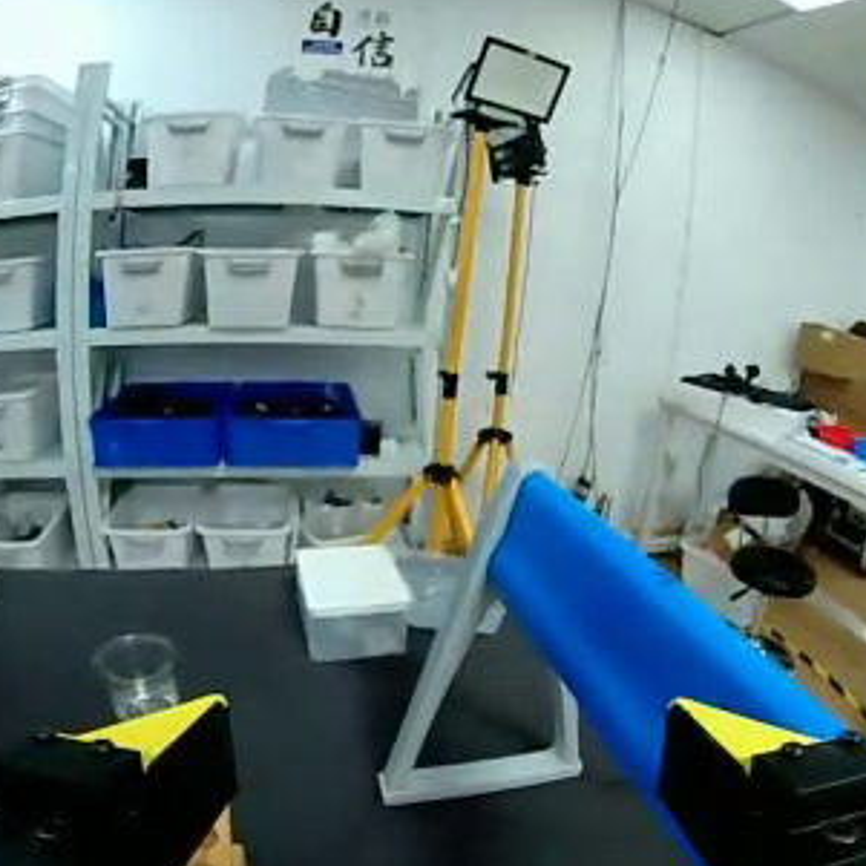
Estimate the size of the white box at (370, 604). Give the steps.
Real size ≈ 10.7 cm
Opposite edges: (300, 604), (409, 604)
Size in pixels = 409 - 300 = 109 px
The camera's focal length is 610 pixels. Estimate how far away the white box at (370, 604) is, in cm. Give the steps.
Depth = focal length · real size / size in pixels = 610 · 10.7 / 109 = 59.9 cm
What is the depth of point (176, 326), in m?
1.60
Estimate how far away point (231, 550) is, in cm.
182.7
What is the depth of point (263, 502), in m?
2.11
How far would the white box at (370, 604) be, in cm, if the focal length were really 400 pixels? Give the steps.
Depth = focal length · real size / size in pixels = 400 · 10.7 / 109 = 39.3 cm
